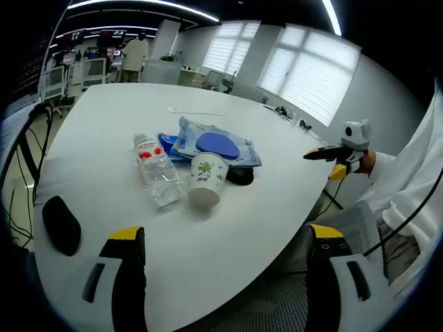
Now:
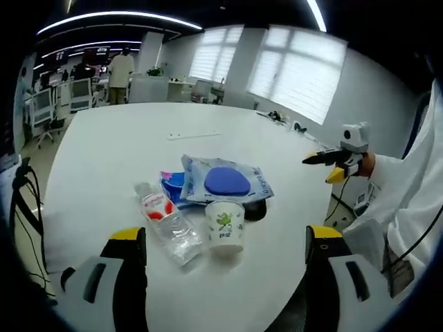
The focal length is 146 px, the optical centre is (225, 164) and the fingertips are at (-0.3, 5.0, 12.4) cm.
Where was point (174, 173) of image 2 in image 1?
[171, 136]
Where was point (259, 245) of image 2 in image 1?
[240, 205]
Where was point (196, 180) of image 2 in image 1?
[189, 138]
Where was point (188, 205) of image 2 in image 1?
[179, 159]
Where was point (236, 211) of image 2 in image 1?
[218, 164]
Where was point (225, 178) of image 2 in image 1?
[217, 142]
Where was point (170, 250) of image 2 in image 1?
[151, 191]
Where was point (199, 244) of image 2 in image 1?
[179, 189]
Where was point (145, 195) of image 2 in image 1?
[141, 142]
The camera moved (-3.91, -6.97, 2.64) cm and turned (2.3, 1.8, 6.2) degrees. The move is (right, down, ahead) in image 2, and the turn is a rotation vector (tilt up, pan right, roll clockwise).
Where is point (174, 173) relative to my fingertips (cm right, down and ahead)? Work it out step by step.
Match in image 1: (171, 136)
Lens distortion: too large to triangulate
Depth by eye ≈ 35.6 cm
Right of the camera ≈ -13.2 cm
Down from the camera ≈ 2.3 cm
From the fingertips = (right, down, depth) - fingertips = (-13.2, 2.3, 35.6) - (-0.3, 5.0, 12.4) = (-12.9, -2.7, 23.2) cm
Would closing now pinch that exact spot? no
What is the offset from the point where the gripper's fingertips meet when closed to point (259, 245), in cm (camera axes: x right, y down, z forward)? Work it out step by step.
Match in image 1: (240, 205)
Lens distortion: too large to triangulate
Depth by eye ≈ 25.6 cm
Right of the camera ≈ 6.9 cm
Down from the camera ≈ 16.1 cm
From the fingertips = (right, down, depth) - fingertips = (6.9, 16.1, 25.6) - (-0.3, 5.0, 12.4) = (7.2, 11.1, 13.2) cm
Would closing now pinch that exact spot? no
